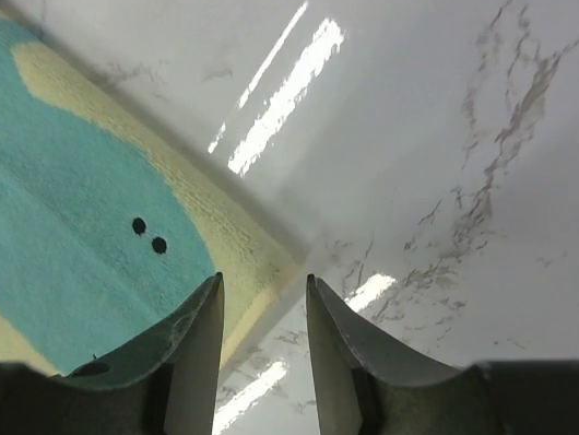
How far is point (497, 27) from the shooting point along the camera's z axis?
13.1cm

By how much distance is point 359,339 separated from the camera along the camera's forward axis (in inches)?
3.64

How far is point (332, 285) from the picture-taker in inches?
6.92

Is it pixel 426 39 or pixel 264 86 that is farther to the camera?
pixel 264 86

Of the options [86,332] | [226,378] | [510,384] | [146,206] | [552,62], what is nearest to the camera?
[510,384]

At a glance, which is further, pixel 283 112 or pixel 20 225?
pixel 20 225

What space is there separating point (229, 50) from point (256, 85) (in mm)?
17

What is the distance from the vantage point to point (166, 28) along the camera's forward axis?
174 mm

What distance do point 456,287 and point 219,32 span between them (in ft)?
0.431

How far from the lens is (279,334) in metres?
0.193

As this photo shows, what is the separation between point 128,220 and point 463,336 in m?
0.154

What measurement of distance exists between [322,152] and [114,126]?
9.5cm

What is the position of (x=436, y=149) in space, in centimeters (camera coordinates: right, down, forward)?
(4.9, -2.3, 14.7)

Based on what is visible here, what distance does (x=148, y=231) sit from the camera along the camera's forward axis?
0.646 ft

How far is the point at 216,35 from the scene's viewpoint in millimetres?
167

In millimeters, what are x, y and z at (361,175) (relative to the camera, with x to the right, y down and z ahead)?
(26, -15, 159)

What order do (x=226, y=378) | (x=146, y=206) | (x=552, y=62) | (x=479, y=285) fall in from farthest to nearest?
(x=226, y=378), (x=146, y=206), (x=479, y=285), (x=552, y=62)

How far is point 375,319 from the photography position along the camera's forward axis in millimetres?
173

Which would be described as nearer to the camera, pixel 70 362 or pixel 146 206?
pixel 146 206

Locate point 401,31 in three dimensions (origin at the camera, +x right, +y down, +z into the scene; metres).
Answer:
(0.036, -0.060, 0.141)

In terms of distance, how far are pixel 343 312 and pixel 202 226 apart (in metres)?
0.090

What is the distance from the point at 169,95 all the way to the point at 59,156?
7.1 centimetres

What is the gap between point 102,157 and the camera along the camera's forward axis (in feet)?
0.639
